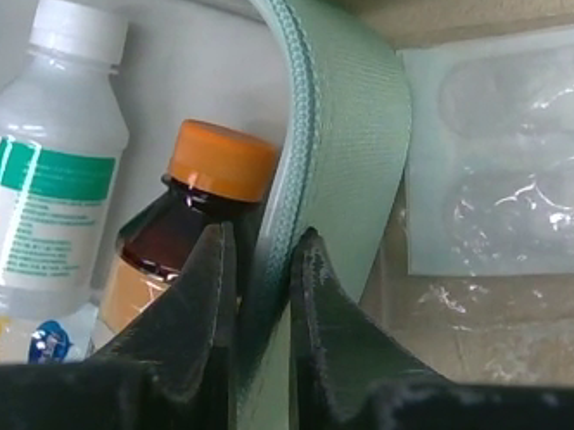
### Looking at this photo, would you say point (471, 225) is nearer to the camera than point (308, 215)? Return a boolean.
False

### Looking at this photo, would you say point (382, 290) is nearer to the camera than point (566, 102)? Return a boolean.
False

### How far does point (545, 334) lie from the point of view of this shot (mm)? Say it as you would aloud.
One hundred ninety-two millimetres

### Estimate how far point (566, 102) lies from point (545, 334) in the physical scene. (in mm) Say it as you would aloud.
Sixty-four millimetres

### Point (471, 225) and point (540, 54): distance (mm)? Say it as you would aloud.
Fifty-one millimetres

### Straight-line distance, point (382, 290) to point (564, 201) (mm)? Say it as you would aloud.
Fifty-eight millimetres

